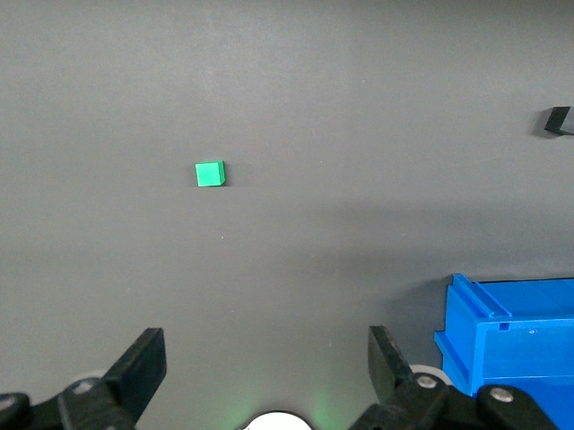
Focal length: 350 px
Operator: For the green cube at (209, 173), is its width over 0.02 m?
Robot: yes
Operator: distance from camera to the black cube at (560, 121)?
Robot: approximately 0.511 m
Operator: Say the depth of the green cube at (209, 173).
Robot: approximately 0.540 m
